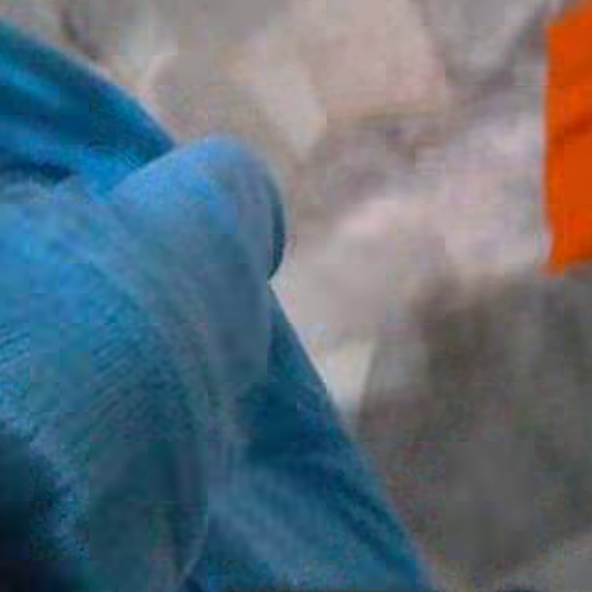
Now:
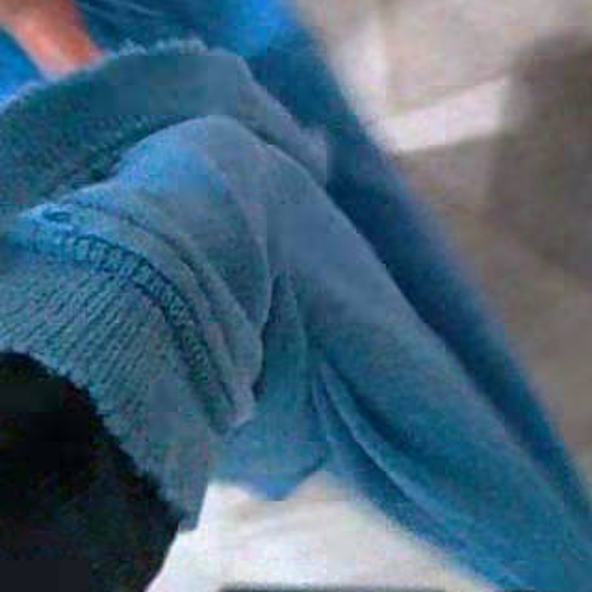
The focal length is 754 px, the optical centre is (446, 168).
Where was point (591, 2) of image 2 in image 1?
[456, 267]
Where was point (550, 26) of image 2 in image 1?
[418, 289]
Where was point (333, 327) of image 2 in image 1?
moved
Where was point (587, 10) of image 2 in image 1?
[452, 274]
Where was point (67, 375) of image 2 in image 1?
on the gripper
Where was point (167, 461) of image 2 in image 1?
on the gripper
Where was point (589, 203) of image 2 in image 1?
[452, 469]
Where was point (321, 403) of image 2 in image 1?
moved
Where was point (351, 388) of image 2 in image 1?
out of view
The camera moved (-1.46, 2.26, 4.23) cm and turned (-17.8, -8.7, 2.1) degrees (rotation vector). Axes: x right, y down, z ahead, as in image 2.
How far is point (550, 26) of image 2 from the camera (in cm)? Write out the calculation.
Match in image 1: (418, 289)
Lens distortion: small
Corrected for the turn = (418, 289) rotated by (17.8, 8.7, -2.1) degrees = (534, 51)
Parallax in y = 51 − 26 = 25 px
Pixels from centre = 51 − 168 = -117 px
Depth = (focal length × move down − pixels from centre × move ahead) ÷ parallax = (754 × 2.26 − (-117) × 4.23) ÷ 25 = (1704.04 − (-494.91)) ÷ 25 = 2198.95 ÷ 25 = 88.0 cm
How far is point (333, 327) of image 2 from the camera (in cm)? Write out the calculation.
Match in image 1: it moved, so can't triangulate
Depth by eye ≈ 11.6 cm
